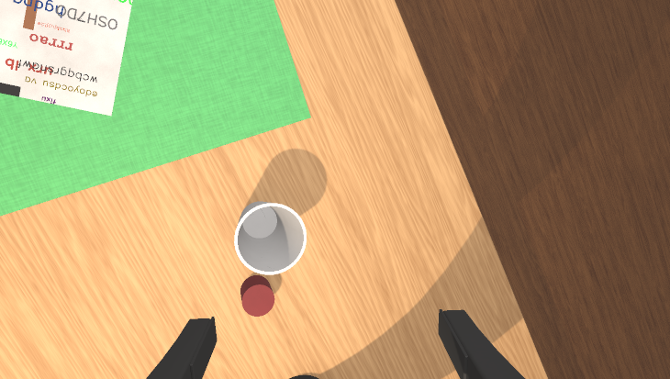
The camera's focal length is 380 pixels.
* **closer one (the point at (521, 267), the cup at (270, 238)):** The cup at (270, 238).
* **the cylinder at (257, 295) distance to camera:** 0.44 metres.
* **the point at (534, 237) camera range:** 1.35 metres.
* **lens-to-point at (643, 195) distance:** 1.48 metres.
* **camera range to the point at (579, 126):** 1.37 metres.
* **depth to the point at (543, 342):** 1.39 metres.
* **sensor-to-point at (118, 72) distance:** 0.41 metres.
